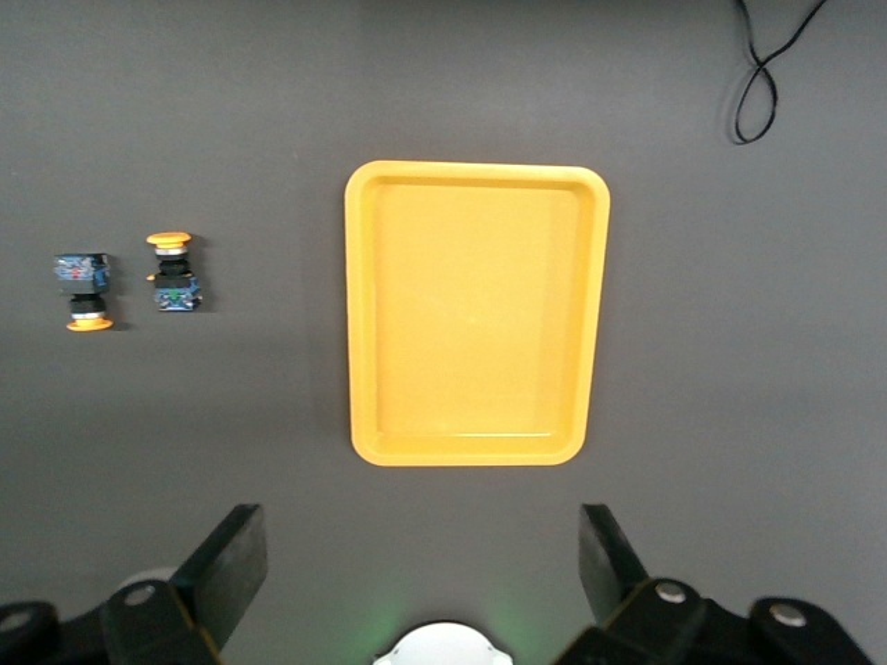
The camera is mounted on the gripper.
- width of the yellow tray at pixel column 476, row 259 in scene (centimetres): 26.5
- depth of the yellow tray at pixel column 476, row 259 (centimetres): 57.6
